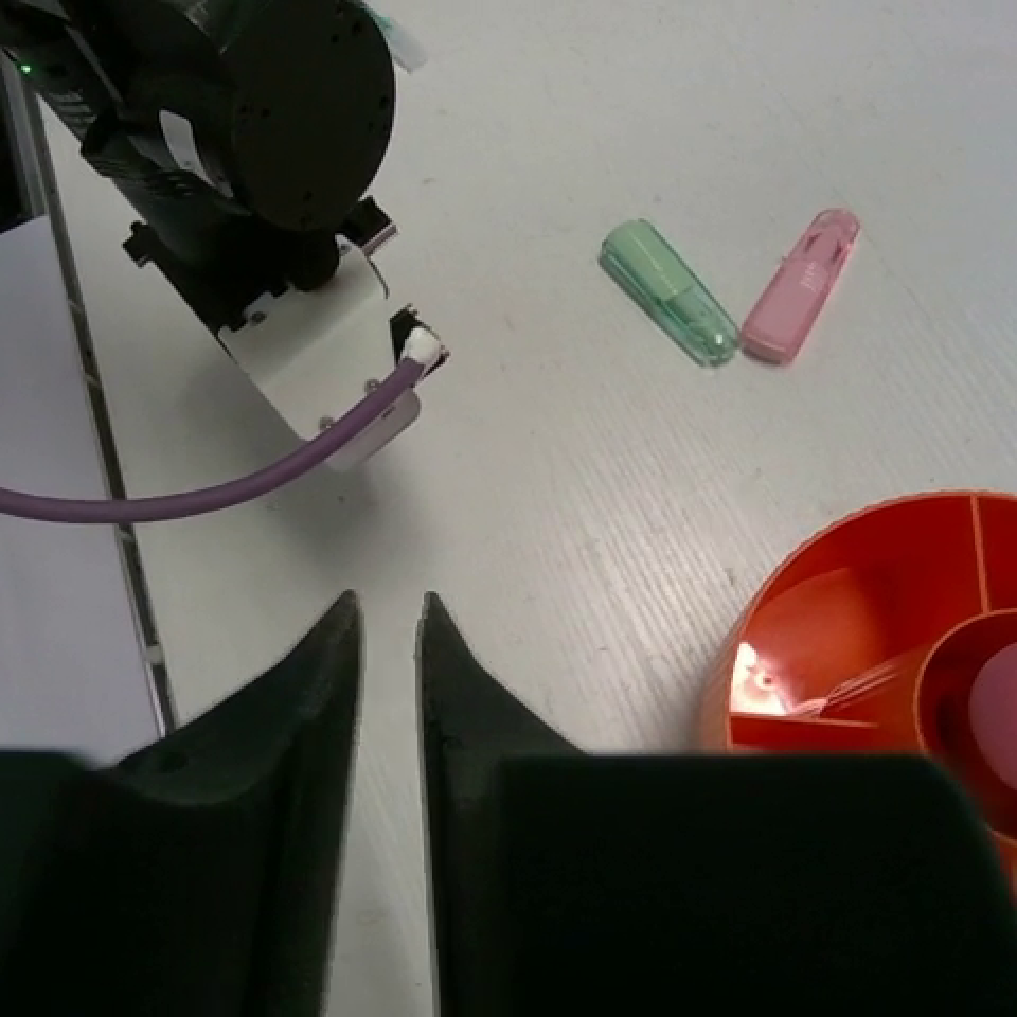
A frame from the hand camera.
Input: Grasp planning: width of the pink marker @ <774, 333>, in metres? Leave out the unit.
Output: 0.025
